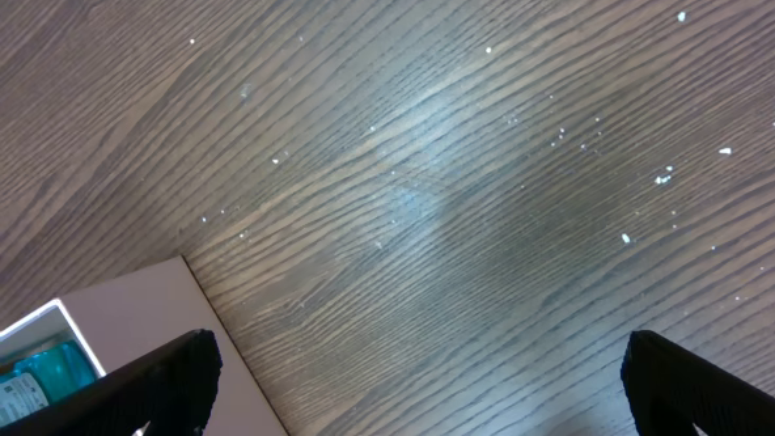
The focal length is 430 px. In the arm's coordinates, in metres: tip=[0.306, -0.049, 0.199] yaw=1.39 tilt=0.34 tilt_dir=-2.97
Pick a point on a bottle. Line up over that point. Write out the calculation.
Bottle: at (54, 372)
Going straight down, the gripper lands at: (453, 216)
Error right in the picture ≈ -0.314 m
Error up in the picture ≈ -0.131 m
Picture right, in the arm's axes = (cos(yaw), sin(yaw)) = (cos(1.39), sin(1.39)) = (0.180, 0.984)
Picture up, in the arm's axes = (-sin(yaw), cos(yaw)) = (-0.984, 0.180)
Move = error right × picture right + error up × picture up = -0.314 × (0.180, 0.984) + (-0.131) × (-0.984, 0.180) = (0.072, -0.333) m
Target = tip + move = (0.306, -0.049) + (0.072, -0.333) = (0.378, -0.382) m
Distance to move = √(0.072² + (-0.333)²) = 0.341 m
Lined up already (within 0.02 m)? 0.341 ≥ 0.02, so no
